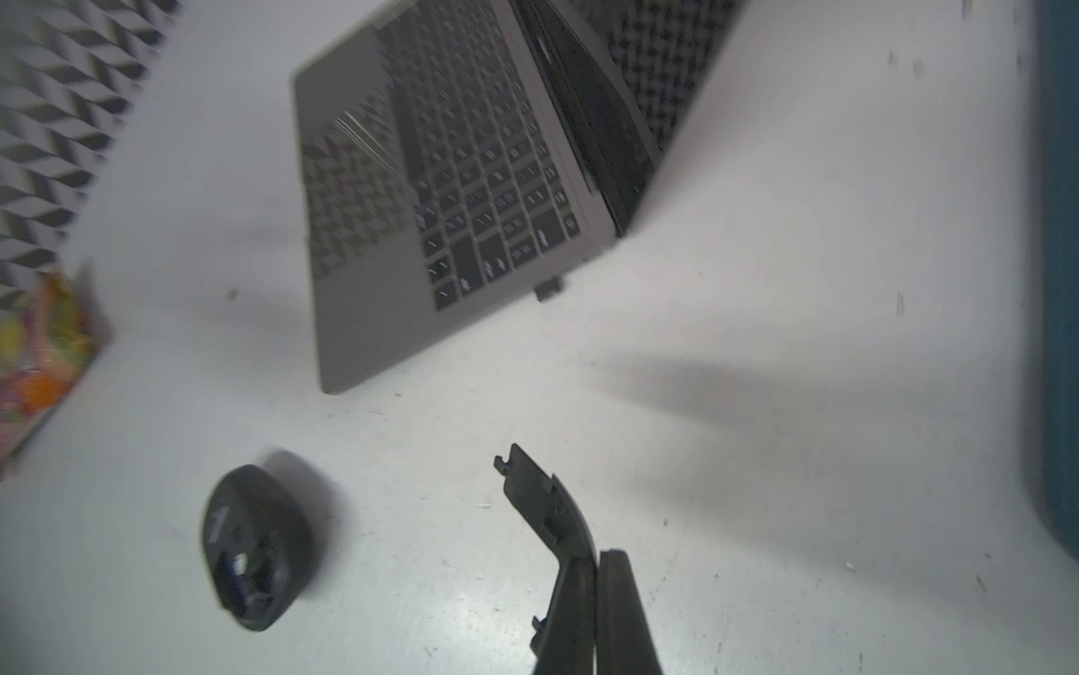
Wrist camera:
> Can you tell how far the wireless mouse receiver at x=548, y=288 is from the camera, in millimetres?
It's roughly 206 millimetres from the lens.
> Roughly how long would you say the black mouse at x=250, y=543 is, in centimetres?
close to 7.5 centimetres
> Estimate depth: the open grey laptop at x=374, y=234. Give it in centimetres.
25.0 centimetres from the camera.
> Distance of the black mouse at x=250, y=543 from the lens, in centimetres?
I'd say 20.4 centimetres.
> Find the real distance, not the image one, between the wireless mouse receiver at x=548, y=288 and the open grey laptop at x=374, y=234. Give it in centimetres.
Around 13.0 centimetres, point to point.
